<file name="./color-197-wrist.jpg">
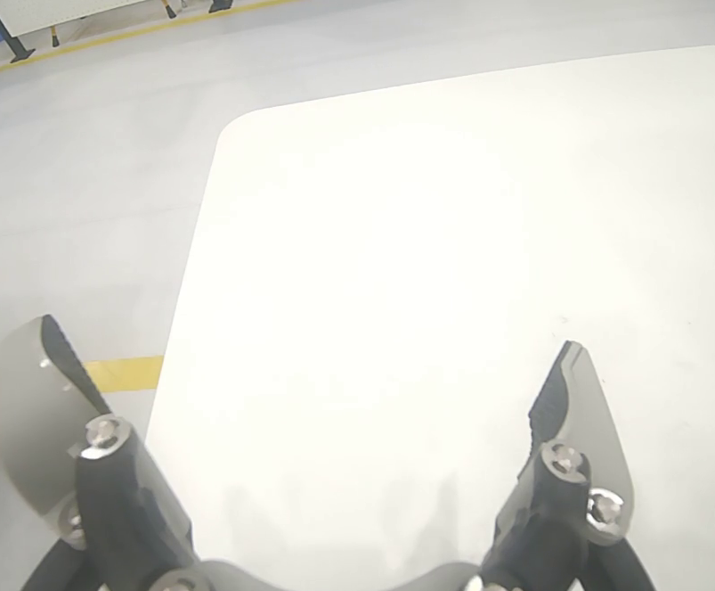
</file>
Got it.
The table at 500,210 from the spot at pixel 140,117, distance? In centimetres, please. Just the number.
222

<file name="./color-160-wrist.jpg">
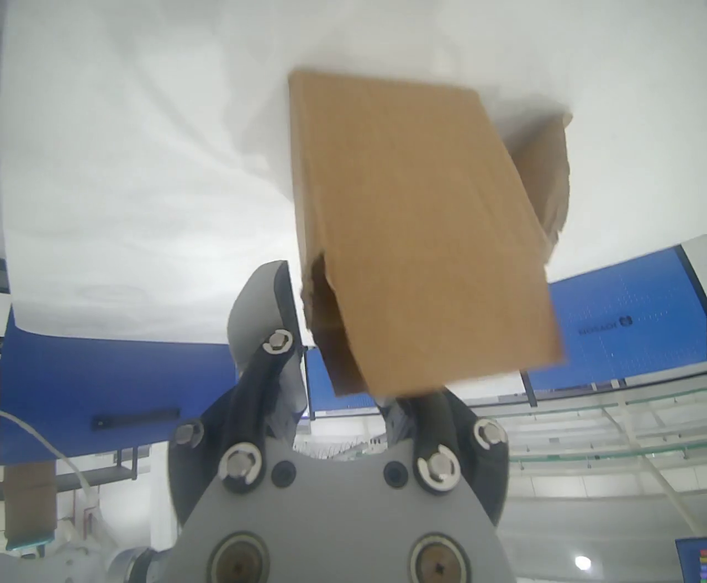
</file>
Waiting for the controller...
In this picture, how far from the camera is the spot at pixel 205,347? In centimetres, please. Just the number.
56

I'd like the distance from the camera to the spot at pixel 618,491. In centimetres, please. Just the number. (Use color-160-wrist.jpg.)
344

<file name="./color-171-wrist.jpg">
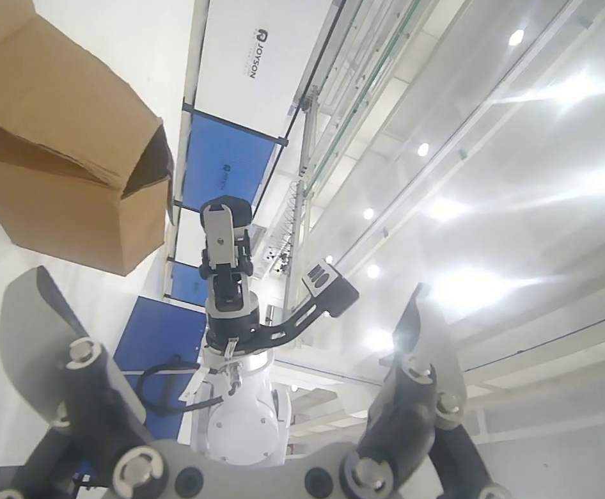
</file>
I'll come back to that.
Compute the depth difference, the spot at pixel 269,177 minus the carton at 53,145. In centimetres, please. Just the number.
378

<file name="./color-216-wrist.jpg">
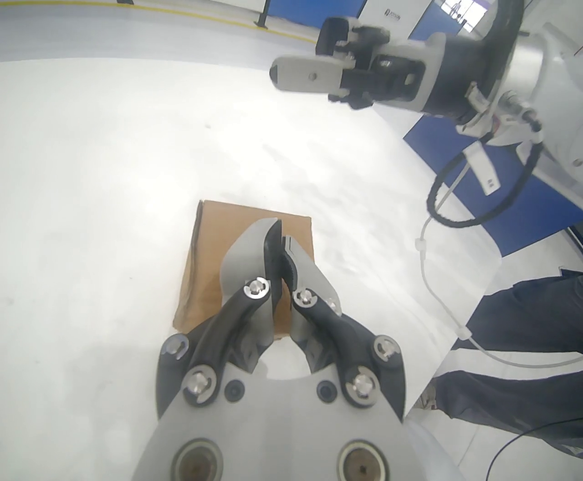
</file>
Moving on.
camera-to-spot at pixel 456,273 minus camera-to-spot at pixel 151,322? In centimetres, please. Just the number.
17

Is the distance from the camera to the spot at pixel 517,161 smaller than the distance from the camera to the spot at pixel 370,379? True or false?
false

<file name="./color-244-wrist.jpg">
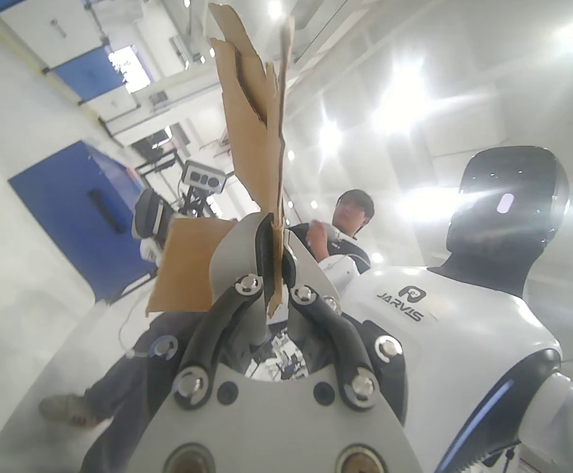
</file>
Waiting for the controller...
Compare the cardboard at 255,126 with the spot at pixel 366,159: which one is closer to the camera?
cardboard at 255,126

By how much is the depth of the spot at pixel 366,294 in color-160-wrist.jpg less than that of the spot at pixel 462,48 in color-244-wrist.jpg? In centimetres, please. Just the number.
335

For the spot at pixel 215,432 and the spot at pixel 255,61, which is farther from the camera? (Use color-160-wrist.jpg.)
spot at pixel 255,61

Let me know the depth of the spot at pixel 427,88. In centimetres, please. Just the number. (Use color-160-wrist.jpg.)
11

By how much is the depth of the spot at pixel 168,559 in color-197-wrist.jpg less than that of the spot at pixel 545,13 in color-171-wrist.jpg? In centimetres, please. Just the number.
360

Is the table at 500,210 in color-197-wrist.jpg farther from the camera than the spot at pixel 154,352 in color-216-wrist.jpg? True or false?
true

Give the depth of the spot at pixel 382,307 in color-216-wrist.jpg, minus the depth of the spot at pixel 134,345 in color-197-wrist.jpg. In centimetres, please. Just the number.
-97

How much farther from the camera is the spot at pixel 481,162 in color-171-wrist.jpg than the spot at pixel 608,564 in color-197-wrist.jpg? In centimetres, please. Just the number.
453

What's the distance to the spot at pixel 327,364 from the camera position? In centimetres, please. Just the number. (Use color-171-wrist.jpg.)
630

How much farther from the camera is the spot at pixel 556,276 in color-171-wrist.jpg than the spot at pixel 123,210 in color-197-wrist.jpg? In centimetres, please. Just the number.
274

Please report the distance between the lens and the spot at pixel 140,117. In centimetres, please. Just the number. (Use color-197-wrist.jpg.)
208

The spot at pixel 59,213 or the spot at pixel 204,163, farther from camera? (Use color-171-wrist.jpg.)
spot at pixel 204,163

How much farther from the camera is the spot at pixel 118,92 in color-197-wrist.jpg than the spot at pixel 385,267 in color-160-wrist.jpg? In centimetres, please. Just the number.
222

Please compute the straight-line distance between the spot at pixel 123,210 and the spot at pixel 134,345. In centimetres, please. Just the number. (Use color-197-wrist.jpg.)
68

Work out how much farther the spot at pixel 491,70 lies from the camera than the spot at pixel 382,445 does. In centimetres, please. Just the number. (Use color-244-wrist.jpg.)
323

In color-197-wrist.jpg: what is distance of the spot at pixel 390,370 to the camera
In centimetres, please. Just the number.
30

